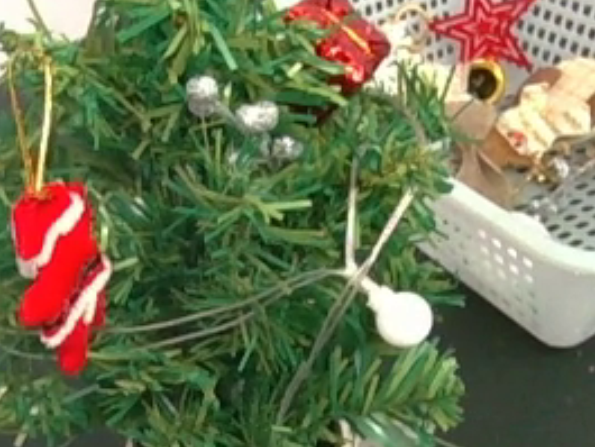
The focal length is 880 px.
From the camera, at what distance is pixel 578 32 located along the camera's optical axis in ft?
2.245

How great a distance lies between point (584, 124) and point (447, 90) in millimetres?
110

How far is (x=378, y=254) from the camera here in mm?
267

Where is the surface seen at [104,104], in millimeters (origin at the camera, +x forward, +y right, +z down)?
(256, -57, -35)

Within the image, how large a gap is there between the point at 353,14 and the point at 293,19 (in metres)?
0.027

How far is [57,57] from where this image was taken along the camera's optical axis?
247 mm

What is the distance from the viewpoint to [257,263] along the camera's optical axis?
256 mm

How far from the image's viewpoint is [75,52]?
0.822ft

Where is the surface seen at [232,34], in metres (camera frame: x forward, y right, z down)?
(0.256, -0.019, -0.054)

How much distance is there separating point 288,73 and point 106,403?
114mm

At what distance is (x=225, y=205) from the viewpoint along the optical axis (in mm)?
247

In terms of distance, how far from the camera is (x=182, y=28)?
0.821 feet

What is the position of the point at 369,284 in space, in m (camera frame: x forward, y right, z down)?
(0.255, 0.020, 0.018)

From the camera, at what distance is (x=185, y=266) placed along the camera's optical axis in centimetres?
26.1

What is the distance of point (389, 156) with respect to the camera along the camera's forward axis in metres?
0.262

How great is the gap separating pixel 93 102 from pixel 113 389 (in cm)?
8.5
